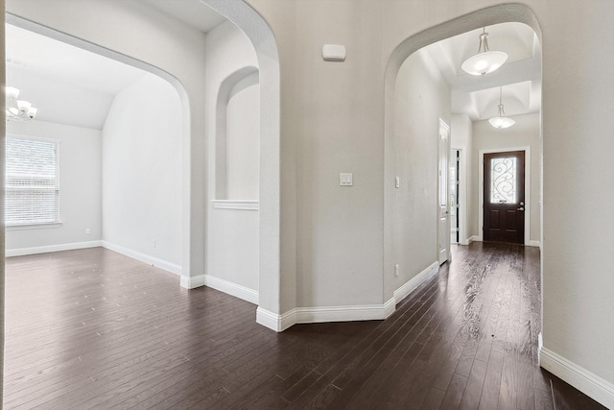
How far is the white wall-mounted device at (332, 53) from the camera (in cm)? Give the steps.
Edge pixels: (321, 53), (346, 53)
Actual size ≈ 22.3 cm
Size in pixels = 346 − 321 = 25 px
Focal length ≈ 280 px
Depth = focal length × actual size ÷ size in pixels = 280 × 22.3 ÷ 25 = 249.8 cm
